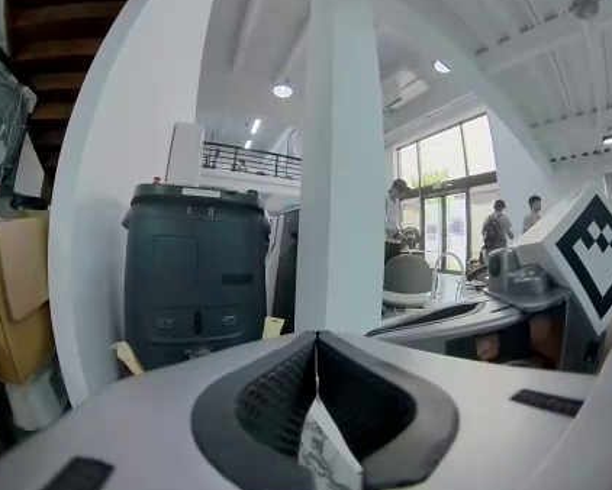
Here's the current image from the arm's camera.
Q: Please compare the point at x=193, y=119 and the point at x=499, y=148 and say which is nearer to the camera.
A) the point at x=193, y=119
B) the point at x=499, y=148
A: A
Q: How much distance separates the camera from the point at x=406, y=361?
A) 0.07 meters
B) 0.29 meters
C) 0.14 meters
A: A
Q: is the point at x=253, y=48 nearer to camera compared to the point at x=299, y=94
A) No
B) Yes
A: B
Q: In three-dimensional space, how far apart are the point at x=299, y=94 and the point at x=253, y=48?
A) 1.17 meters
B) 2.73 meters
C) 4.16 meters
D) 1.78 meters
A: D
